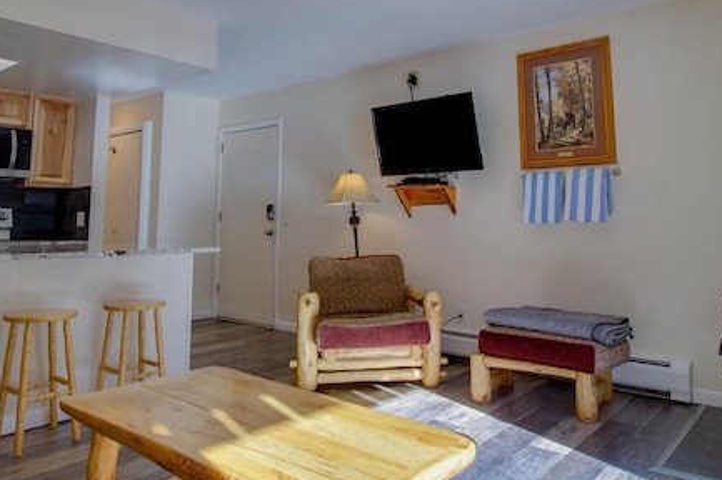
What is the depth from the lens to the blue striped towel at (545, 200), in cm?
369.7
